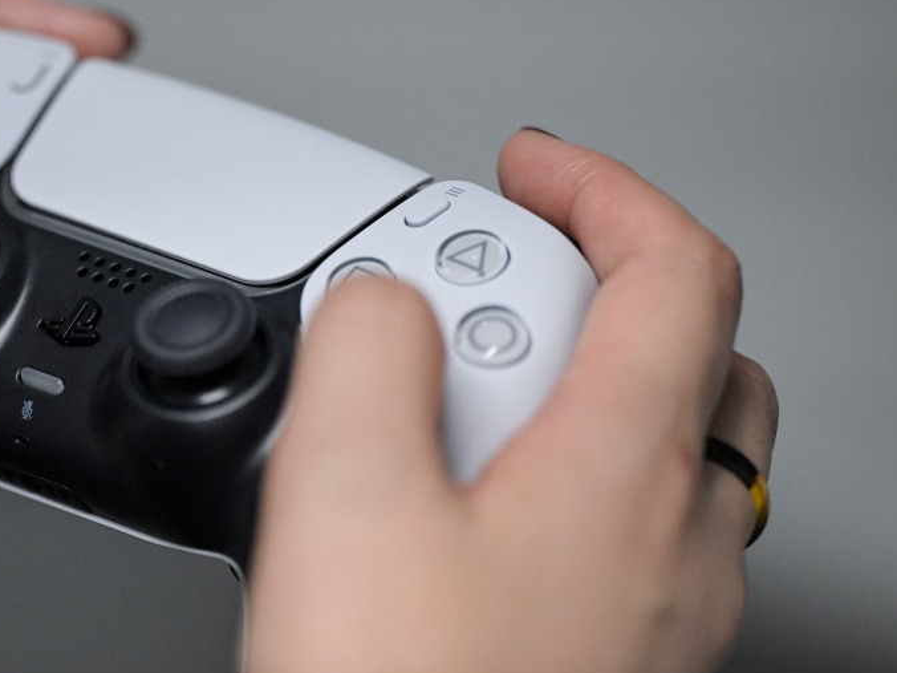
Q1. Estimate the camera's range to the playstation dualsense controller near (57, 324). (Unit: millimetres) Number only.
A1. 336

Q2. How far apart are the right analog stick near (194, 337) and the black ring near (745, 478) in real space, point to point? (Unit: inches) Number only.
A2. 3.2

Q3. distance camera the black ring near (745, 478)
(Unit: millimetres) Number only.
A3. 305

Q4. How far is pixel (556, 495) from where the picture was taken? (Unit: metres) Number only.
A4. 0.271

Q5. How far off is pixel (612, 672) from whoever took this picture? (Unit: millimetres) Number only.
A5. 272

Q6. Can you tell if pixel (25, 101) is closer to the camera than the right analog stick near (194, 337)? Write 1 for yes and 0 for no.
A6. 0

